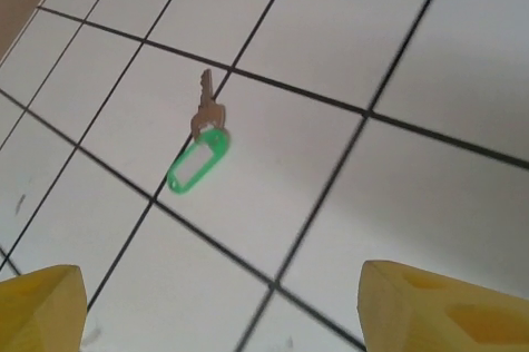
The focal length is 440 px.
The real-world length of the green tag comes to approximately 5 cm.
Measured from the camera, the key seen at column 209, row 114 is 29 cm away.
Relative to the camera, the green tag sits at a depth of 28 cm.
